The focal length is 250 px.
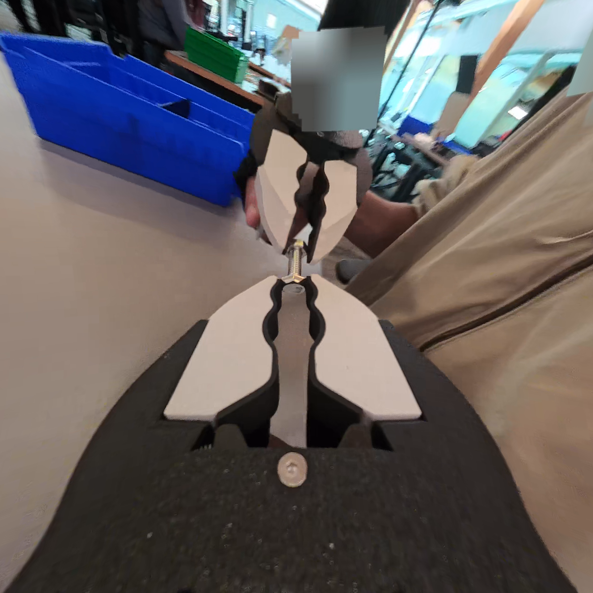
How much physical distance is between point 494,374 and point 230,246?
31.1 cm

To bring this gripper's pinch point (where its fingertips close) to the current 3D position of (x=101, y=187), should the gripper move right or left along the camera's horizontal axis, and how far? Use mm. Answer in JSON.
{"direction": "left", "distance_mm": 250}

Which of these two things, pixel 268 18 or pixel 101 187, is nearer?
pixel 101 187

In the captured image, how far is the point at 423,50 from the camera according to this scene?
15.613ft

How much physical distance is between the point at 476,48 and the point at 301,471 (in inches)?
236.82

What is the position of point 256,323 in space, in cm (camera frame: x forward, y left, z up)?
(9.3, 1.5, -1.0)

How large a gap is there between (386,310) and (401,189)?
2989 millimetres

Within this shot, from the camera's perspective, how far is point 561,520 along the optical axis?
0.135m

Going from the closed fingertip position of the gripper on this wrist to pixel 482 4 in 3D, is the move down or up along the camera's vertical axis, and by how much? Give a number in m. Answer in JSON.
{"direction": "up", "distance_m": 4.155}

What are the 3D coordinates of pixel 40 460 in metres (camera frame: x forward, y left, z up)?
(0.138, 0.142, -0.091)

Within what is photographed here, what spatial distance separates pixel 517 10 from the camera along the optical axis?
2.601m

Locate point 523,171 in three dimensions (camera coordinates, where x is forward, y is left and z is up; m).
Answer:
(0.250, -0.228, 0.126)

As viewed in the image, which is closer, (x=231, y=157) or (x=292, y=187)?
(x=292, y=187)

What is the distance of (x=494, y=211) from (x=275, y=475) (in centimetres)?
32.0

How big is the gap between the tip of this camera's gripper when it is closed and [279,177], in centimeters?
6.3

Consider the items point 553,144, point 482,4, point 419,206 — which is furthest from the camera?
point 482,4

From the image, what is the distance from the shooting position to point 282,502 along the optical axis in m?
0.045

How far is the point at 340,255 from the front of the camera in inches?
79.45

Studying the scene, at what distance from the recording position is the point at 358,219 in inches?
14.70

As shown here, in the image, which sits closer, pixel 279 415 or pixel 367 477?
pixel 367 477

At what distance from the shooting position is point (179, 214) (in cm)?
34.3

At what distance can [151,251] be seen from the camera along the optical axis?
0.907 ft

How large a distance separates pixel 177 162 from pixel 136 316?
0.248 metres

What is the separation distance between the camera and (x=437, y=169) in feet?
6.418

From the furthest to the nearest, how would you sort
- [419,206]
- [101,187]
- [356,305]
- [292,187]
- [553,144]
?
1. [419,206]
2. [101,187]
3. [553,144]
4. [292,187]
5. [356,305]

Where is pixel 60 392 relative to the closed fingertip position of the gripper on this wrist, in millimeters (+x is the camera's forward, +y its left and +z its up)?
(18, 153, -72)

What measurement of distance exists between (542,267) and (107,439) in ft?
0.930
